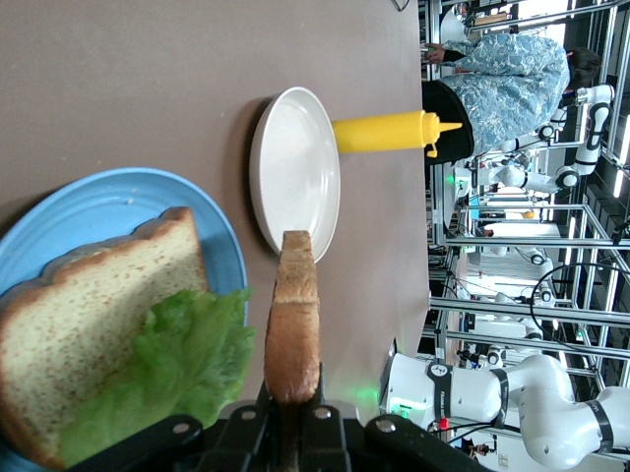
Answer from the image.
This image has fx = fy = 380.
In this picture, how far from the camera is the lettuce at pixel (x=188, y=370), in cm? Tell me briefly. The lettuce at pixel (x=188, y=370) sits 25 centimetres from the camera.
For the log: distance between the point at (x=447, y=404) and the lettuce at pixel (x=188, y=370), in cm? Answer in a sentence. The distance separating the point at (x=447, y=404) and the lettuce at pixel (x=188, y=370) is roughly 81 centimetres.
Measure the point at (x=202, y=115) to the point at (x=347, y=407), straight line. (Unit: cm) Answer in a sentence. The straight-line distance between the point at (x=202, y=115) and the point at (x=347, y=407) is 27 centimetres.
Which one is deeper in the image, the point at (x=202, y=115) or the point at (x=347, y=407)? Answer in a sentence. Comparing how far the point at (x=347, y=407) and the point at (x=202, y=115) are from the camera, the farther is the point at (x=202, y=115).
